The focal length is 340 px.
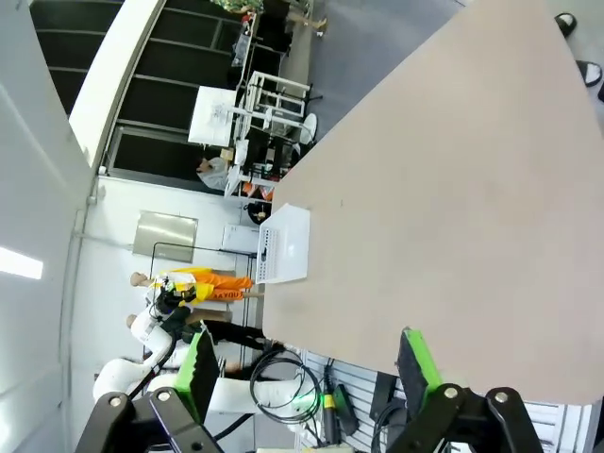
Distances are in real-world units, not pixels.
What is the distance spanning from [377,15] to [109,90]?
11.846 ft

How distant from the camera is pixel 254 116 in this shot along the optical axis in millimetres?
3462

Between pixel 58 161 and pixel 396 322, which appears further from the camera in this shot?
pixel 58 161

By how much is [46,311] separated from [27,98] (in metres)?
2.27

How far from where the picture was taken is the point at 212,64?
4788mm

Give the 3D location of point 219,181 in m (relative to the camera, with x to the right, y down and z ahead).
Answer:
(-1.072, -0.720, 4.225)

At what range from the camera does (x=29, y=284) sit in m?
2.49

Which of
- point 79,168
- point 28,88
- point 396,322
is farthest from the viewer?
point 79,168

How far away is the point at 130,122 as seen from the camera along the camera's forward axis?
4272mm

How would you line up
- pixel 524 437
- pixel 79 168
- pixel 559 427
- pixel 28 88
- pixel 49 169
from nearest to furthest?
1. pixel 524 437
2. pixel 559 427
3. pixel 28 88
4. pixel 49 169
5. pixel 79 168

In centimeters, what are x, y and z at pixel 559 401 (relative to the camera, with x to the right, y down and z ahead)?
(26.9, 17.2, 25.9)

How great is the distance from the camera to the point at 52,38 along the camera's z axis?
3544 mm

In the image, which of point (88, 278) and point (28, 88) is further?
point (88, 278)

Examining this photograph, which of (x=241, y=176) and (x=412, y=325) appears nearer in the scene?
(x=412, y=325)

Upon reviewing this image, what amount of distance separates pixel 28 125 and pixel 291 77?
140.29 inches

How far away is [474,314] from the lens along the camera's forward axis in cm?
40.3

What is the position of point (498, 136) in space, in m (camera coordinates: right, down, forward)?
(0.261, -0.137, 0.394)

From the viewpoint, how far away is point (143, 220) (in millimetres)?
4184

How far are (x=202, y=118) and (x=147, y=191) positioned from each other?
5.470 ft

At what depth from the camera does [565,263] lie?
0.29m

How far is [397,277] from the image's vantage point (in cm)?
56.7

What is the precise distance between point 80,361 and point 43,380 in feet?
2.63

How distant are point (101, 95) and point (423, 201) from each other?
4.82 metres
